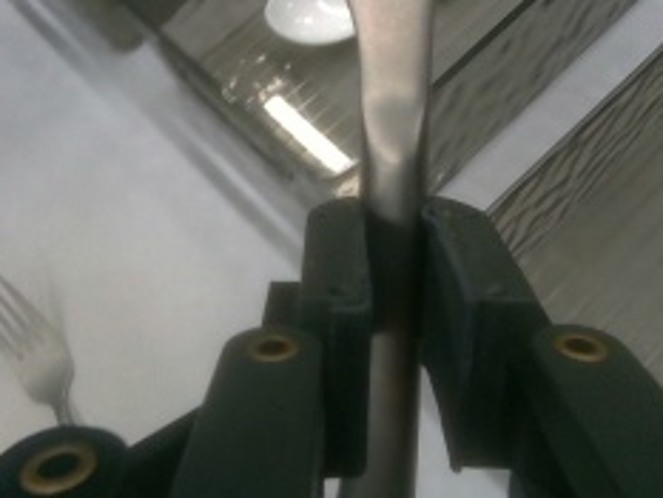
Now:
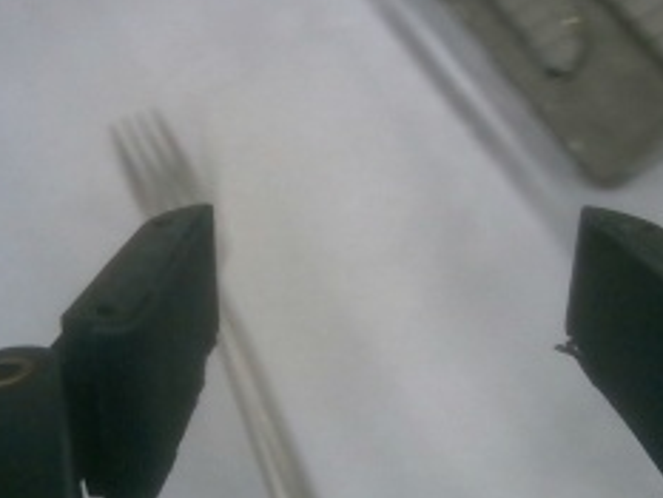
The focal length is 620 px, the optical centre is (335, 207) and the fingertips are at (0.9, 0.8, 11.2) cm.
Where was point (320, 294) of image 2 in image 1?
[149, 393]
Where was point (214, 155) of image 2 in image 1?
[60, 295]
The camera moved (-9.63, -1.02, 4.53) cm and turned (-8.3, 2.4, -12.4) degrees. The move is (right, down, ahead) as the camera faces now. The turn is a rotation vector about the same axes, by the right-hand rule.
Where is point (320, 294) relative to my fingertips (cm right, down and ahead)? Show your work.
Match in image 1: (149, 393)
Lens distortion: small
Corrected for the turn = (149, 393) rotated by (8.3, -2.4, 12.4) degrees = (100, 255)
Parallax in x = 100 - 320 = -220 px
Pixels from centre = 100 - 335 = -235 px
Depth = (focal length * move right - pixels from centre * move ahead) / parallax = (620 * (-9.63) - (-235) * 4.53) / (-220) = (-5970.6 - (-1064.55)) / (-220) = -4906.05 / (-220) = 22.3 cm
Right of the camera = (x - centre x) * depth / focal length = (320 - 335) * 22.3 / 620 = -0.5 cm
Down from the camera = (y - centre y) * depth / focal length = (294 - 207) * 22.3 / 620 = 3.1 cm
From the fingertips = (right, down, depth) - fingertips = (-0.5, 3.1, 22.3) - (0.9, 0.8, 11.2) = (-1.4, 2.3, 11.1) cm
Between the fingers? no
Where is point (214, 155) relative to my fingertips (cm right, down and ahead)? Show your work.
Match in image 1: (60, 295)
Lens distortion: small
Corrected for the turn = (60, 295) rotated by (8.3, -2.4, 12.4) degrees = (26, 141)
Parallax in x = 26 - 214 = -188 px
Pixels from centre = 26 - 335 = -309 px
Depth = (focal length * move right - pixels from centre * move ahead) / parallax = (620 * (-9.63) - (-309) * 4.53) / (-188) = (-5970.6 - (-1399.77)) / (-188) = -4570.83 / (-188) = 24.3 cm
Right of the camera = (x - centre x) * depth / focal length = (214 - 335) * 24.3 / 620 = -4.7 cm
Down from the camera = (y - centre y) * depth / focal length = (155 - 207) * 24.3 / 620 = -2.0 cm
From the fingertips = (right, down, depth) - fingertips = (-4.7, -2.0, 24.3) - (0.9, 0.8, 11.2) = (-5.6, -2.8, 13.1) cm
Between the fingers? no
